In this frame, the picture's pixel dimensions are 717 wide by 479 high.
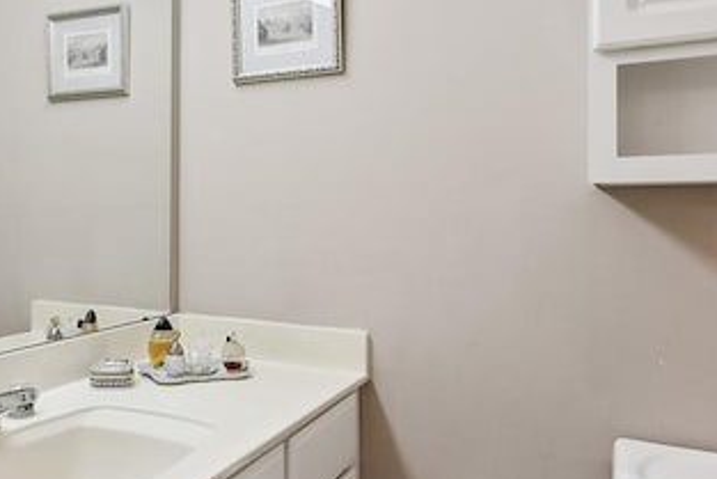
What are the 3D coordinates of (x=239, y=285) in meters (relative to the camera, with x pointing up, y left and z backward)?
(-0.12, 0.33, -1.72)

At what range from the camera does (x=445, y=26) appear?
1510 mm

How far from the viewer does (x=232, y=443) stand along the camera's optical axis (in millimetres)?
1104

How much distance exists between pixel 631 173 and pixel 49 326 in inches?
48.4

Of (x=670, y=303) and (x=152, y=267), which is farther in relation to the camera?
(x=152, y=267)

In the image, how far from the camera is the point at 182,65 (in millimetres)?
1742

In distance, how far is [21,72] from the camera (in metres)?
1.28

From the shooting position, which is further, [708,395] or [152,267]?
[152,267]

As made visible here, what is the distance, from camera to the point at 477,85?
150 cm

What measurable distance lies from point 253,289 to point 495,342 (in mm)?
607

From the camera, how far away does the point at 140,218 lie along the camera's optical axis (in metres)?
1.67

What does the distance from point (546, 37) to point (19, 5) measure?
113 cm

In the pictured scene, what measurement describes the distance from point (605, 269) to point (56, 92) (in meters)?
1.26

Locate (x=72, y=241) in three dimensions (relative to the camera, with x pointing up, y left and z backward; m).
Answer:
(-0.01, 0.69, -1.46)

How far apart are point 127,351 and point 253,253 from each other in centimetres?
41

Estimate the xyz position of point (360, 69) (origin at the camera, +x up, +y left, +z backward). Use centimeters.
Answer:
(41, 0, -158)

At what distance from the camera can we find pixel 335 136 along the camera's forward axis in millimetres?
1606

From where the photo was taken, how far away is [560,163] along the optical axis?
4.78 feet

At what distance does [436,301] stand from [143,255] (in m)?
0.76

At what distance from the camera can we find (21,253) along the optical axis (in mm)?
1311
